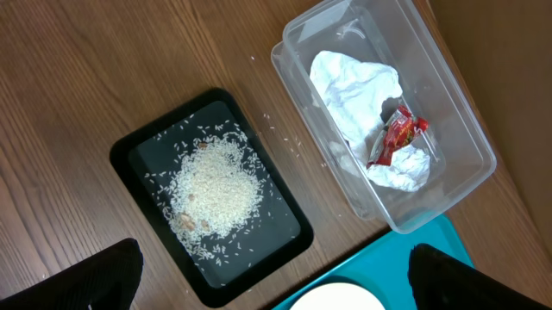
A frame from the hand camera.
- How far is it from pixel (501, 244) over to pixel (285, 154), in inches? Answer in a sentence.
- A straight line from pixel (501, 244) to pixel (285, 154) would be 17.3 inches long.
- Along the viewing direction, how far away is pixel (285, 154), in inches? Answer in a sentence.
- Looking through the camera, pixel (285, 154) is about 17.6 inches away.
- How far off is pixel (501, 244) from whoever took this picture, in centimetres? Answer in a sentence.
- Seen from the camera, pixel (501, 244) lies at a depth of 51.2 centimetres.
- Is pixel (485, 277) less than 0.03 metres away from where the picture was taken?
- no
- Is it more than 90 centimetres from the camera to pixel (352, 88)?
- no
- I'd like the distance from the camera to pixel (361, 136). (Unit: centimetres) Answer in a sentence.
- From the viewpoint of this photo, pixel (361, 136) is 44.2 centimetres away.
